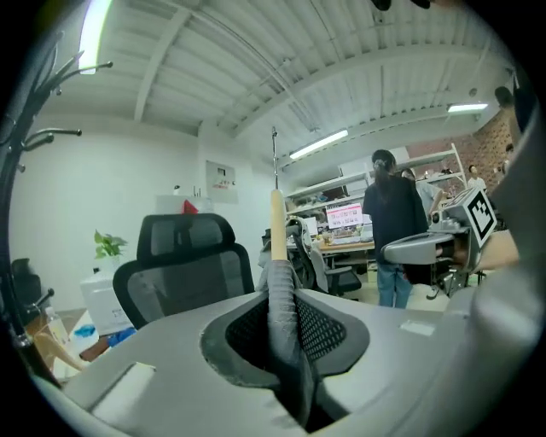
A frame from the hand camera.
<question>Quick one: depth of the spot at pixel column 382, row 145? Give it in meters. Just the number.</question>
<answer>2.098</answer>
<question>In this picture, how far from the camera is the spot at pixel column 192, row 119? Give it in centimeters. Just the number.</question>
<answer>144.1</answer>
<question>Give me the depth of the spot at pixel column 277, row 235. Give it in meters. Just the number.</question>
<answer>0.103</answer>
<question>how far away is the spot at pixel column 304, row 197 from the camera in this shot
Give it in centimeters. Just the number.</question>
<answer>320.3</answer>
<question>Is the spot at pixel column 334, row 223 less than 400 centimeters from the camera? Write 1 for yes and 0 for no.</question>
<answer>1</answer>
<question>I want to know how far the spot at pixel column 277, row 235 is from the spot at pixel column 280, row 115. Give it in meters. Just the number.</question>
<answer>2.378</answer>
